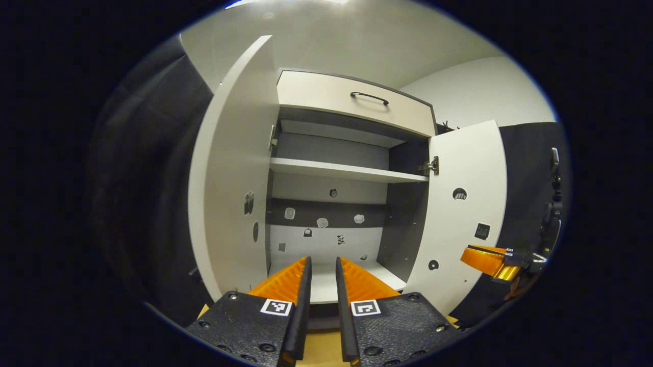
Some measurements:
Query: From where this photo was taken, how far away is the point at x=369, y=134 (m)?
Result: ~0.549m
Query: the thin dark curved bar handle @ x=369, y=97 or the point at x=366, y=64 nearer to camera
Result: the thin dark curved bar handle @ x=369, y=97
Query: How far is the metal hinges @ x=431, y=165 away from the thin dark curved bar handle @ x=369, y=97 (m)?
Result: ~0.304m
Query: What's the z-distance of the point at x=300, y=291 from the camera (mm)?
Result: ~81mm
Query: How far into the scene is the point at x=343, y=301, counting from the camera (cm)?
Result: ~6.7cm
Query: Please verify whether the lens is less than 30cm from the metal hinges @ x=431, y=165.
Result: no
